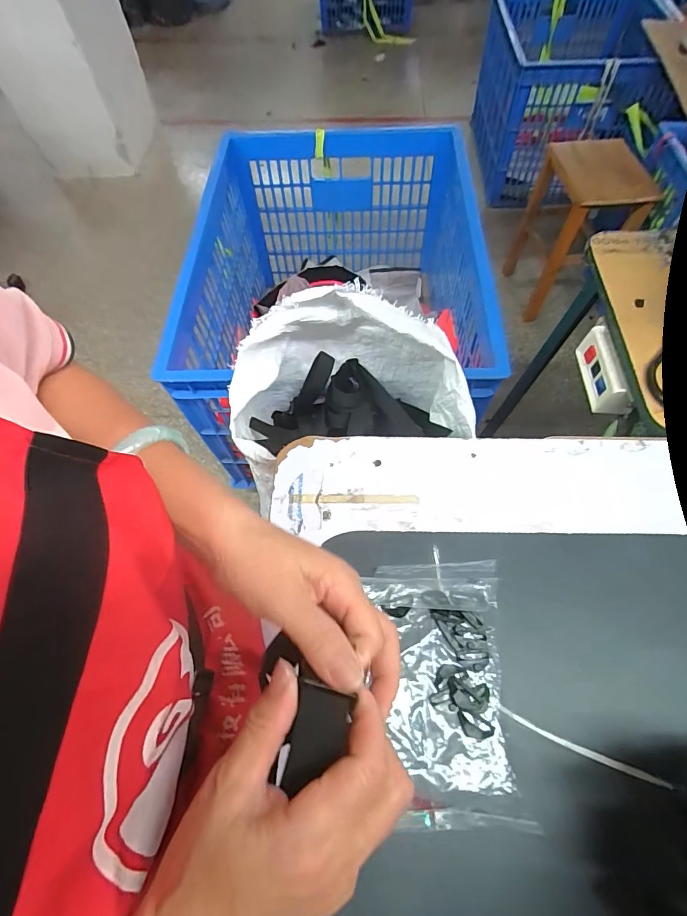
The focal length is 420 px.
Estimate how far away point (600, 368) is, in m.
0.533
